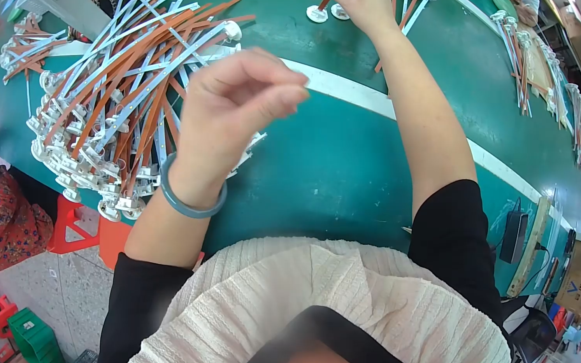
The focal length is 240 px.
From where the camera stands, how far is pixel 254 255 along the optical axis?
0.249m

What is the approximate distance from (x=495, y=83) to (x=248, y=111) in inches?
26.05

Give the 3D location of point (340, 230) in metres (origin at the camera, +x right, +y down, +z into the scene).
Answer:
(0.082, 0.080, 0.382)

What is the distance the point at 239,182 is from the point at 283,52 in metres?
0.229

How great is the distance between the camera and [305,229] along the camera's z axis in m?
0.376

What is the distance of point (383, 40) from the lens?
0.253 m

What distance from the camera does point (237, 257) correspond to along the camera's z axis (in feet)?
0.815

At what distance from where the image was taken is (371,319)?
165mm

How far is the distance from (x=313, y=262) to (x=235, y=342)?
13.1cm

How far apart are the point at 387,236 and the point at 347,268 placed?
21.5 cm

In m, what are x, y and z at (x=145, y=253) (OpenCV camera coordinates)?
(-0.179, 0.090, 0.248)

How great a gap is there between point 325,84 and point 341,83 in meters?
0.027

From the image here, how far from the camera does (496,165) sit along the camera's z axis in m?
0.402

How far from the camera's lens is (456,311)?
5.37 inches

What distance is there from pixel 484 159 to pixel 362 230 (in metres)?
0.336

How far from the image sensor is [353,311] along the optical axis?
6.78 inches

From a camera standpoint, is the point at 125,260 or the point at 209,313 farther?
the point at 125,260

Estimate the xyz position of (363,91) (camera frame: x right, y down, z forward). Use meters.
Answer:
(0.124, -0.151, 0.371)

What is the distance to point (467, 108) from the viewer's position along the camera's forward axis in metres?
0.397
